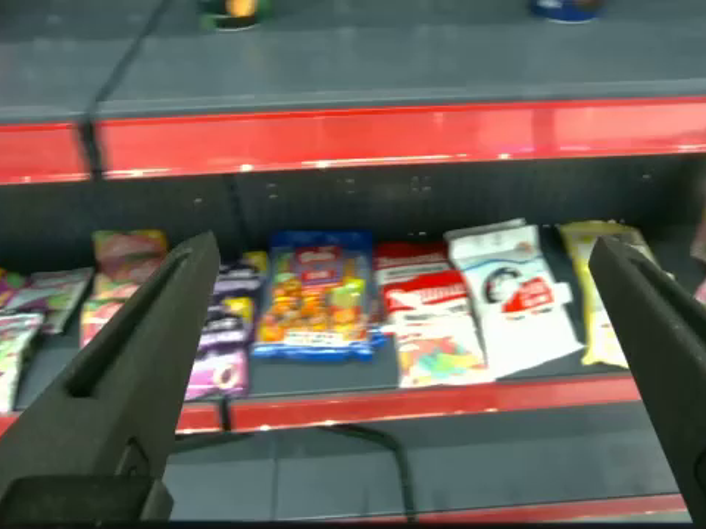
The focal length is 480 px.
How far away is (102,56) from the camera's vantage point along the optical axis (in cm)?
42.4

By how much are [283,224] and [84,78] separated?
0.435 metres

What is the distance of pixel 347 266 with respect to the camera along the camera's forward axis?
761mm

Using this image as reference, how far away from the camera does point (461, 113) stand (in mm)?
347

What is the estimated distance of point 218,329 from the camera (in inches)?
27.66

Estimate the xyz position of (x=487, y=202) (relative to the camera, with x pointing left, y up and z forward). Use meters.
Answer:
(-0.223, 0.103, 0.801)

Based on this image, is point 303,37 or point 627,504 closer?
point 303,37

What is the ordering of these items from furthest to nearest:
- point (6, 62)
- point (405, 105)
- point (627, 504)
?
point (627, 504)
point (6, 62)
point (405, 105)

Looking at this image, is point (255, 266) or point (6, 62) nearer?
point (6, 62)

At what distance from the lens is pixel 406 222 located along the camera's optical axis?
82.0 cm

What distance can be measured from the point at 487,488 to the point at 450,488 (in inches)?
2.86

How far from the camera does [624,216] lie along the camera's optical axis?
0.838 meters

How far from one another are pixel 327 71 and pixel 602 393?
56.2 cm

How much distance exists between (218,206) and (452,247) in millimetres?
375

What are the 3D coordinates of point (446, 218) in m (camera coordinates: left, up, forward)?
(-0.157, 0.078, 0.818)

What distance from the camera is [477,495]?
91.5 centimetres

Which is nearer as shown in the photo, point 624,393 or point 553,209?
point 624,393

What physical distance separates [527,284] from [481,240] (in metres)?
0.095

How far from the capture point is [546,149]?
1.161 ft

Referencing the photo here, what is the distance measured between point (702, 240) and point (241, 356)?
2.437 ft

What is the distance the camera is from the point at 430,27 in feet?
1.466

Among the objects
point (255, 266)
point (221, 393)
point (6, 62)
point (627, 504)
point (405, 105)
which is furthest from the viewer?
point (627, 504)

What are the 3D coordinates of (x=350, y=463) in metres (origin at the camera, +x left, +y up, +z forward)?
(0.005, -0.397, 0.957)
